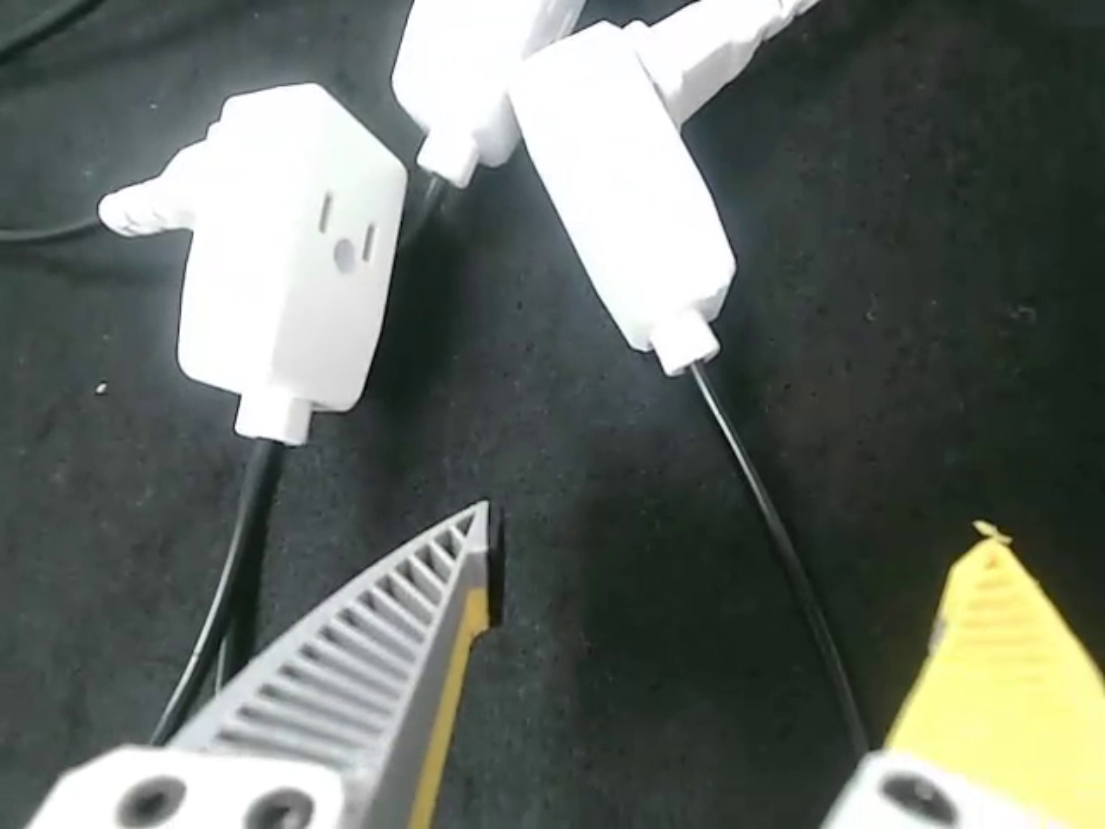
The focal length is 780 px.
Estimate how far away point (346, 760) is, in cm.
7.9
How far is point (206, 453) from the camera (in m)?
0.161
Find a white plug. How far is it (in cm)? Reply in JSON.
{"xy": [289, 194], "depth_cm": 12.4}
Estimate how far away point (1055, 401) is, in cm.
13.2
